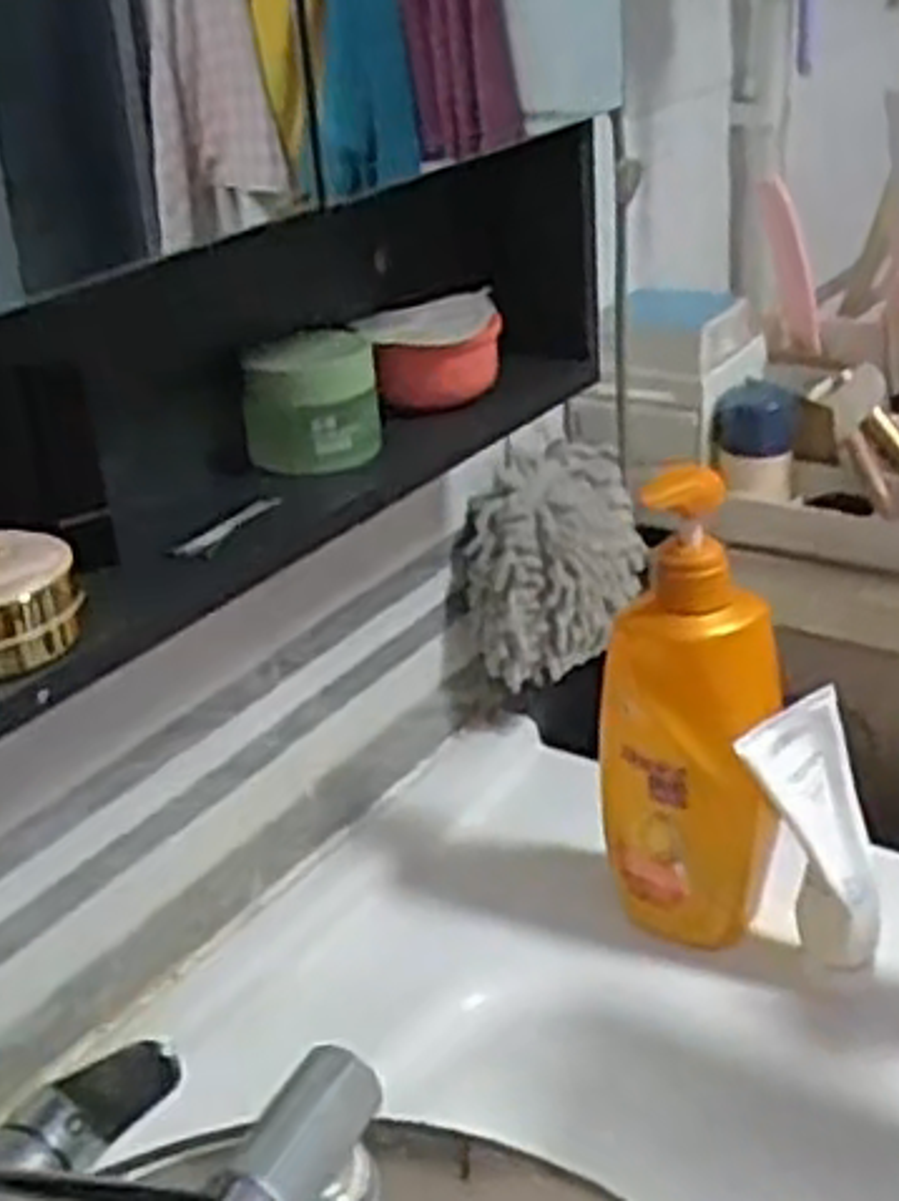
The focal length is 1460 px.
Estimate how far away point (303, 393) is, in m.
0.664
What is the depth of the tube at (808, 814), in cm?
75.9
